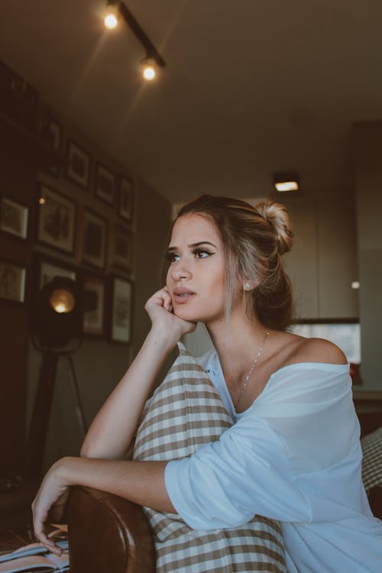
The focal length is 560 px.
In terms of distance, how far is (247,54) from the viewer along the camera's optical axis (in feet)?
10.8

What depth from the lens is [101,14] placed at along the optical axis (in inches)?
115

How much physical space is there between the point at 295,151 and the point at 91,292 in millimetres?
2099

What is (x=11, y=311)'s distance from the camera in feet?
11.0

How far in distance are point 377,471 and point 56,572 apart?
0.98m

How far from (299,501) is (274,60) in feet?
9.60

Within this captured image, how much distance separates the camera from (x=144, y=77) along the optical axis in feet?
11.7

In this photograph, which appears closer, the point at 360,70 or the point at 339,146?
the point at 360,70

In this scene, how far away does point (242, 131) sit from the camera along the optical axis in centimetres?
440

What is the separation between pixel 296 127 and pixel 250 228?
304 cm

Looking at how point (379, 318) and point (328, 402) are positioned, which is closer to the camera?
point (328, 402)

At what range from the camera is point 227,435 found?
3.34 feet

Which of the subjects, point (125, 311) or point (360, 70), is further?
point (125, 311)

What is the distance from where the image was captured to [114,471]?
1015 mm

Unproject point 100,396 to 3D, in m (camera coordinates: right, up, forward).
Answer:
(-0.75, -0.91, 4.67)

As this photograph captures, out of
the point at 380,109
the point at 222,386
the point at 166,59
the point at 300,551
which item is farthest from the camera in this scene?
the point at 380,109

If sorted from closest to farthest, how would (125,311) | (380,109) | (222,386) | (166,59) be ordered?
(222,386) < (166,59) < (380,109) < (125,311)

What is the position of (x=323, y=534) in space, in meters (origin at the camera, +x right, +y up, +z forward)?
(0.26, -0.49, 1.11)

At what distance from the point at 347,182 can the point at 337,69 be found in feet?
7.43

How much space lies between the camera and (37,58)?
3389mm

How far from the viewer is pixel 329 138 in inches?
178

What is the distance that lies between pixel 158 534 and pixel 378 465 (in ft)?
3.07

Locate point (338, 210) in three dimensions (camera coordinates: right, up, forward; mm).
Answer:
(1498, 774, 5754)
